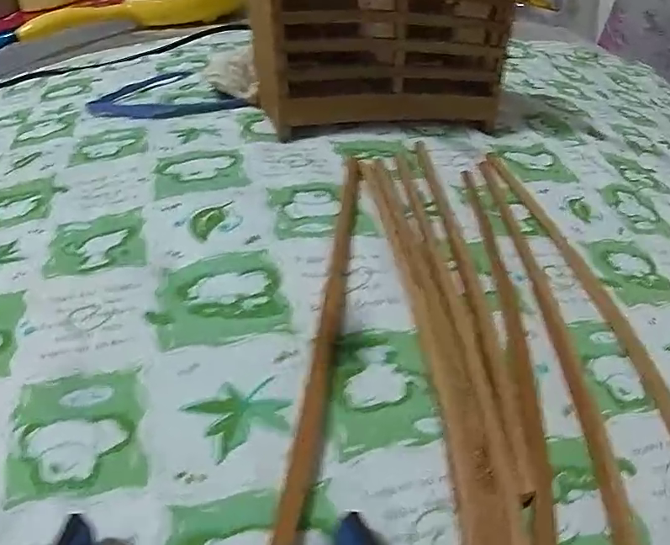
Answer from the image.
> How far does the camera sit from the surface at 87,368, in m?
About 0.147 m
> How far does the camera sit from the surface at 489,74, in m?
About 0.292 m
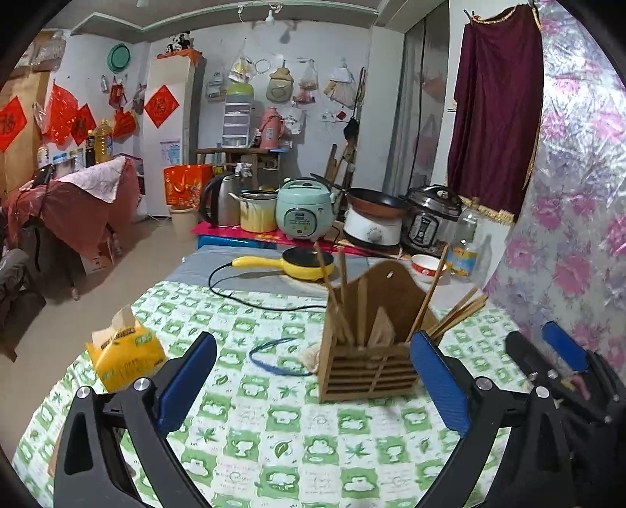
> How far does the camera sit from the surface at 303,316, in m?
About 0.480 m
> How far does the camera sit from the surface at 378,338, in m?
About 0.289 m
